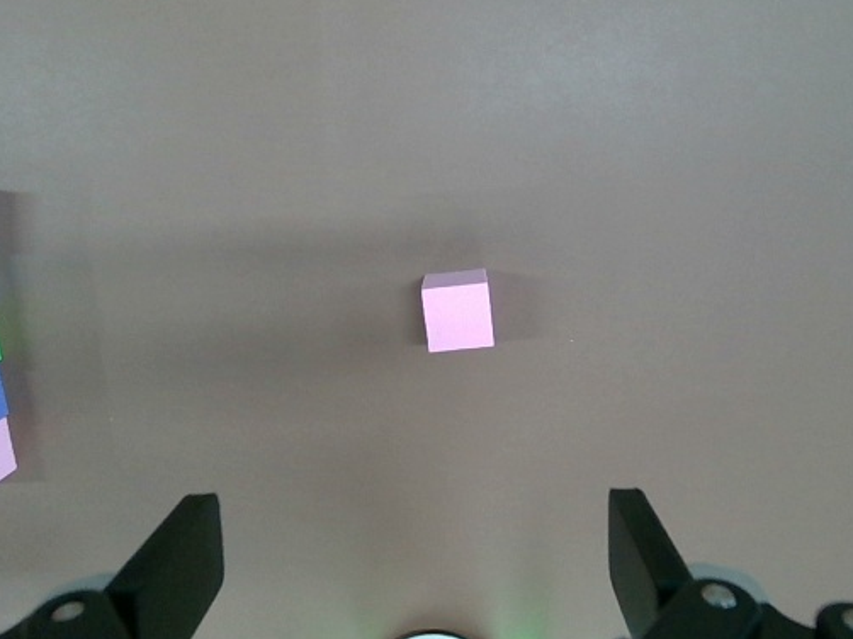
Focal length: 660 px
<question>the depth at the pink block at column 457, row 294? Answer in m. Round it. Leave out the unit.</question>
<answer>0.59</answer>
<question>Relative to my gripper, is the pink block at column 457, row 294 on the left or the right?</question>
<answer>right</answer>
